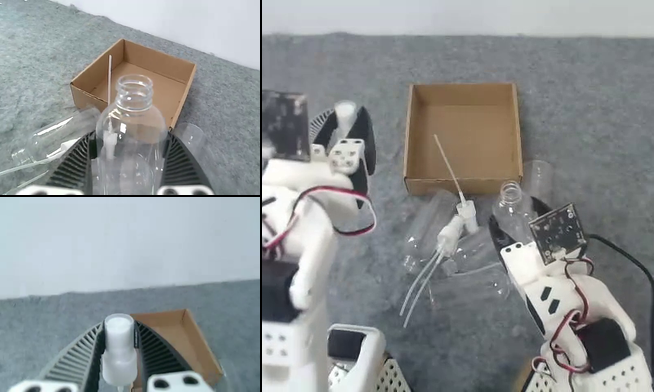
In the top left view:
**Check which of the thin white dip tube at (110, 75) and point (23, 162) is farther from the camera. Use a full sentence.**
Of the thin white dip tube at (110, 75) and point (23, 162), the one sitting further away is the thin white dip tube at (110, 75).

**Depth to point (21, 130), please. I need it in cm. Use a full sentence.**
From where the picture was taken, point (21, 130) is about 25.6 centimeters away.

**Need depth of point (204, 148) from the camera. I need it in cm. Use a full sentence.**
Seen from the camera, point (204, 148) lies at a depth of 26.7 centimeters.

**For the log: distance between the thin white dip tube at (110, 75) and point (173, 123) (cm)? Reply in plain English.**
Straight-line distance, the thin white dip tube at (110, 75) to point (173, 123): 16.3 centimeters.

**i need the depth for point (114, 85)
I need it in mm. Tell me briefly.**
Point (114, 85) is at a depth of 336 millimeters.

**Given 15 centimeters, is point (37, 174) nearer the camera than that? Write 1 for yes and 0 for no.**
0

